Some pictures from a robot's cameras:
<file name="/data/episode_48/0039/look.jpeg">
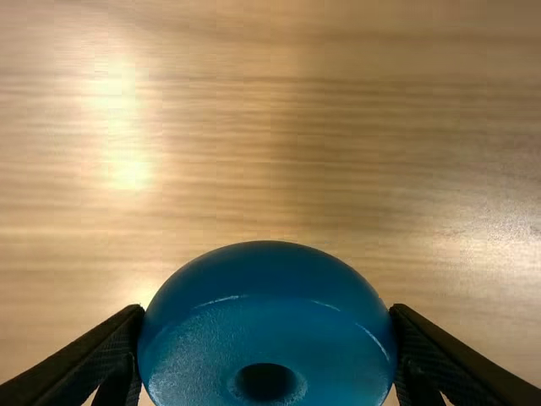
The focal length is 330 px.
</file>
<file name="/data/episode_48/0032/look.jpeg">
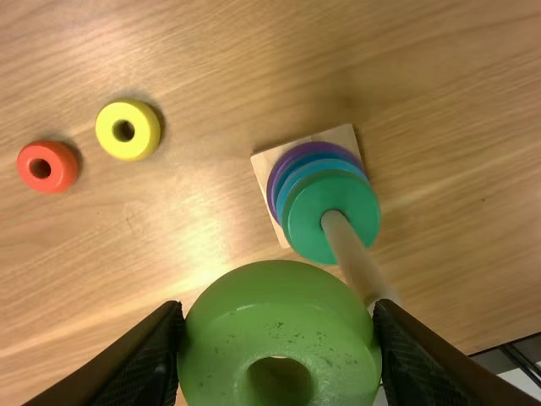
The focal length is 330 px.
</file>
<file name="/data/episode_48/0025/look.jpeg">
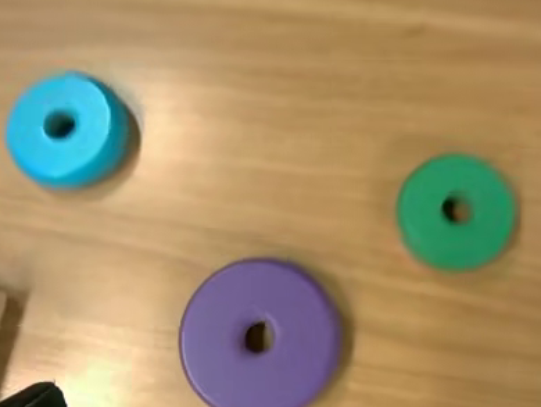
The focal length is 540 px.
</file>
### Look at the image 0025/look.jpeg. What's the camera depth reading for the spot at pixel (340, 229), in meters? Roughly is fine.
Maybe 0.28m.

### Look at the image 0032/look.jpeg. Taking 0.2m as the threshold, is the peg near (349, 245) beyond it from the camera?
no

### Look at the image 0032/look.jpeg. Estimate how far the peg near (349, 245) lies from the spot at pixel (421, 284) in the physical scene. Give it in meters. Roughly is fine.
Estimated: 0.21m.

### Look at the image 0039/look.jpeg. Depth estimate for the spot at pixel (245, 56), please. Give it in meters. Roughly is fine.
It's roughly 0.13m from the lens.

